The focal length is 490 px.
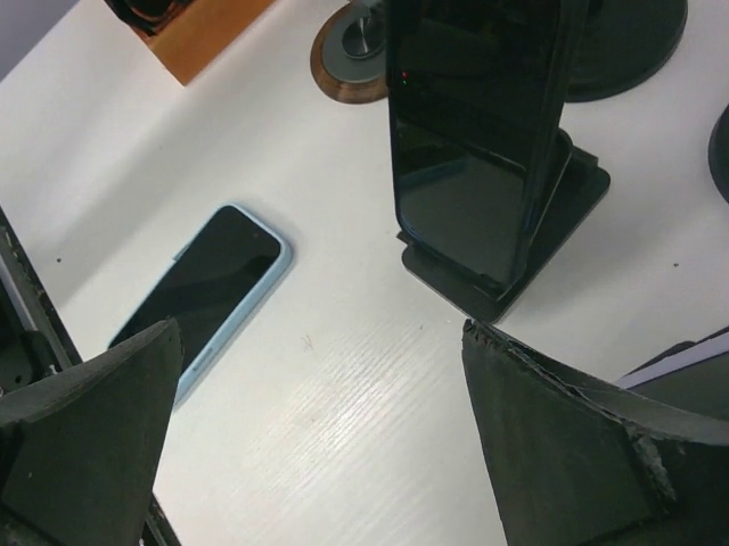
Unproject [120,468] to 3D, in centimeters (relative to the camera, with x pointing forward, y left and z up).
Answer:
(10.1, 5.3, -4.2)

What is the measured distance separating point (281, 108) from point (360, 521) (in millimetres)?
299

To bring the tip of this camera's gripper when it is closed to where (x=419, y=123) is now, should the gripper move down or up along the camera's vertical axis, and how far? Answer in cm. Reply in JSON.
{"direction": "up", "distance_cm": 8.3}

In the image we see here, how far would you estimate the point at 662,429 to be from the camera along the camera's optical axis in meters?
0.072

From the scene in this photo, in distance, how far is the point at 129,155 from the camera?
420mm

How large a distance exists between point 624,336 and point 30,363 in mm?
408

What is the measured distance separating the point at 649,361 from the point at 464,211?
0.122 meters

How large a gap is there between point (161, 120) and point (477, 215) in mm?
321

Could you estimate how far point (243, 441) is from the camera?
0.306m

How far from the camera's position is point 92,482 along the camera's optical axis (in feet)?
0.293

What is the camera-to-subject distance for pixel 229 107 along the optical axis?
404mm

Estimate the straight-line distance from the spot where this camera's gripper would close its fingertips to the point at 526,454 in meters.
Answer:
0.068

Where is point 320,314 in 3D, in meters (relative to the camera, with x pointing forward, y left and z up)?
(0.319, 0.029, -0.027)

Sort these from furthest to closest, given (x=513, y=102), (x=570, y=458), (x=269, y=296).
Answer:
1. (x=269, y=296)
2. (x=513, y=102)
3. (x=570, y=458)

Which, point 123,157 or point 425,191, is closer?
point 425,191

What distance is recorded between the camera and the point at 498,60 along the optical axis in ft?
0.560

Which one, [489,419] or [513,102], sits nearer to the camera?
[489,419]

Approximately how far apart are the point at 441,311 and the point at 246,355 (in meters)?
0.131

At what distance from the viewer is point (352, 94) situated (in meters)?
0.366

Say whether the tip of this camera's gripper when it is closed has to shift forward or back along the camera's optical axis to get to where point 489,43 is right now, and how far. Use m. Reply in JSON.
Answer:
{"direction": "forward", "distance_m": 0.020}

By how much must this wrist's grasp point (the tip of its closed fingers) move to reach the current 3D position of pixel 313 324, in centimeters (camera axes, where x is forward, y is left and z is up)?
(17.0, 2.0, -1.6)

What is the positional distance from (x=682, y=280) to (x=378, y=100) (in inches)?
8.80

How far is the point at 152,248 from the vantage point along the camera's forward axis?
37.8cm

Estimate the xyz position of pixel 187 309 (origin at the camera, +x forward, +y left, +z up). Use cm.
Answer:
(33.6, 12.4, -2.6)

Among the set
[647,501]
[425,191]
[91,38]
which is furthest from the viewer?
[91,38]

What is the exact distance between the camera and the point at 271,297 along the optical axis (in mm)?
333

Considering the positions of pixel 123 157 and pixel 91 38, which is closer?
pixel 123 157
